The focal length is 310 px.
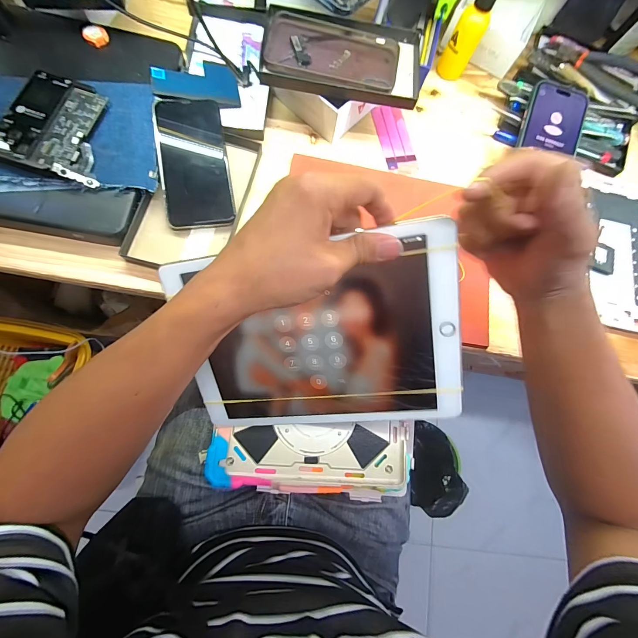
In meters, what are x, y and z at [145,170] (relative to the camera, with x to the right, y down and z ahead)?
(-0.180, -0.155, 0.322)

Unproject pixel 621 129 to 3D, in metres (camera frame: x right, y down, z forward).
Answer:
(0.404, -0.253, 0.414)

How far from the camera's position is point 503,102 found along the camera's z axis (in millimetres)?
413

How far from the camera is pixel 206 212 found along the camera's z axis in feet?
1.095

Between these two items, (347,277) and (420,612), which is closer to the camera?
(347,277)

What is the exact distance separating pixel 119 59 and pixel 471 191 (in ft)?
1.357

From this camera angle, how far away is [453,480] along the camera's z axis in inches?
31.03

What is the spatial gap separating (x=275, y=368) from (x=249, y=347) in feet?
0.095

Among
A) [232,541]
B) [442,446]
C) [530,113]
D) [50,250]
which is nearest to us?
[50,250]

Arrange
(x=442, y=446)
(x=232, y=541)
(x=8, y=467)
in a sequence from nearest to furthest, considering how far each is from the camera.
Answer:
1. (x=8, y=467)
2. (x=232, y=541)
3. (x=442, y=446)

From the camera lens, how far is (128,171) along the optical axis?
0.314 m

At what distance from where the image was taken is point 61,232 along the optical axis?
30.9 cm

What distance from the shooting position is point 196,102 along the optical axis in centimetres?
33.8

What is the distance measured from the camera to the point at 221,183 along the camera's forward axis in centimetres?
33.4

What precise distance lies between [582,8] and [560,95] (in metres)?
0.184

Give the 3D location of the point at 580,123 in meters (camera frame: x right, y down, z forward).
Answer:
(0.324, -0.242, 0.385)

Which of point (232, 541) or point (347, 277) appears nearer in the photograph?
point (347, 277)

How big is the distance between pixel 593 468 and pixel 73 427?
38.9cm

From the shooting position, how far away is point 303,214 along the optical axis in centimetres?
18.0

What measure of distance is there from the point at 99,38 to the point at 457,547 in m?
1.277

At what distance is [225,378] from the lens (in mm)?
295

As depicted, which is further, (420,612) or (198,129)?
(420,612)

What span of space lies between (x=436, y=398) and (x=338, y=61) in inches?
14.67
